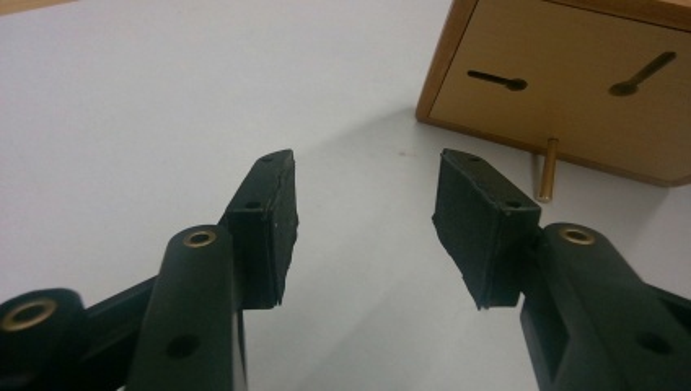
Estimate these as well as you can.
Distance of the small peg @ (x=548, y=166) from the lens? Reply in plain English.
About 21.4 centimeters from the camera.
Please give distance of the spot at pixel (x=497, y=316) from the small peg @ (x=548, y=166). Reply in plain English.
Approximately 10.9 centimeters.
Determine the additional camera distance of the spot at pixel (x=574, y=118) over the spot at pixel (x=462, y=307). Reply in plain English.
4.6 centimeters, approximately.
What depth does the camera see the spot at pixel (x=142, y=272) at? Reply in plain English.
Its depth is about 14.9 centimeters.
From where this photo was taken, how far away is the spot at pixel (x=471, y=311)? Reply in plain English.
Somewhere near 15.4 centimeters.
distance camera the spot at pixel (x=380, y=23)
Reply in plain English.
About 35.0 centimeters from the camera.
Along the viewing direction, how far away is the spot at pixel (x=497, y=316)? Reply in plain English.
It's about 15.4 centimeters away.
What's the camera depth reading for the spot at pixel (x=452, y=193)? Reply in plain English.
Somewhere near 10.0 centimeters.
